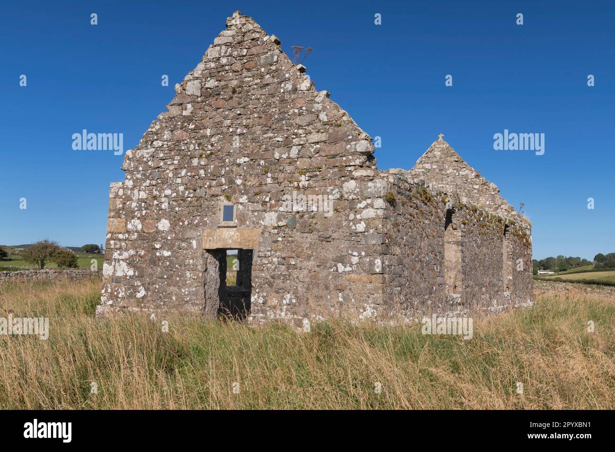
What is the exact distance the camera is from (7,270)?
78.7 ft

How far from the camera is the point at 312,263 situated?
8320 mm

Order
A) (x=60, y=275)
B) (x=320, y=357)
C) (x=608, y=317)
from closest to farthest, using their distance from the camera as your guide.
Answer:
(x=320, y=357), (x=608, y=317), (x=60, y=275)

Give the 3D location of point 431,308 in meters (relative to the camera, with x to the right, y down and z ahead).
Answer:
(2.63, 1.75, 9.41)

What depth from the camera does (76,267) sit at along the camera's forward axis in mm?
34875

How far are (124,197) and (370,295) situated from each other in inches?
245

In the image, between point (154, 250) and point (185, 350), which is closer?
point (185, 350)

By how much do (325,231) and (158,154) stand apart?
14.9ft

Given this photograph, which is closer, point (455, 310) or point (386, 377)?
point (386, 377)

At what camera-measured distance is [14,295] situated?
42.4ft

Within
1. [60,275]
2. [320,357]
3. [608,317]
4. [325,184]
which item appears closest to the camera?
[320,357]

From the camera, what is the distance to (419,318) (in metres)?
8.71

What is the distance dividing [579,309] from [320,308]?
7581mm

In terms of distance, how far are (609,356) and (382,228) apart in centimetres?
371

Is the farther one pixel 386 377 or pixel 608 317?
pixel 608 317

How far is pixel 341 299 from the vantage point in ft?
26.2

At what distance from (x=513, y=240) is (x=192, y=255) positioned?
11153 mm

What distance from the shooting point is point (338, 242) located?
812 centimetres

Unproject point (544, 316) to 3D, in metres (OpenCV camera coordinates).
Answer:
(5.48, 2.09, 10.22)

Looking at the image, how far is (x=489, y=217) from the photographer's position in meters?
13.4

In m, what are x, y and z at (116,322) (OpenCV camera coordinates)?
(-3.23, 1.64, 7.50)

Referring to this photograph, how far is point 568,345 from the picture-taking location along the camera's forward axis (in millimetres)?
6059
